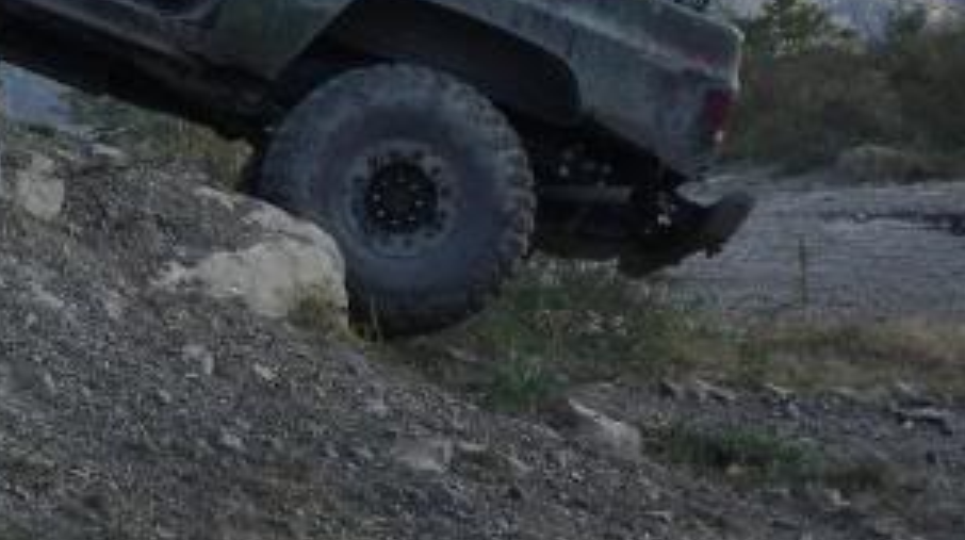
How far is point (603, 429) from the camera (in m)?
11.085
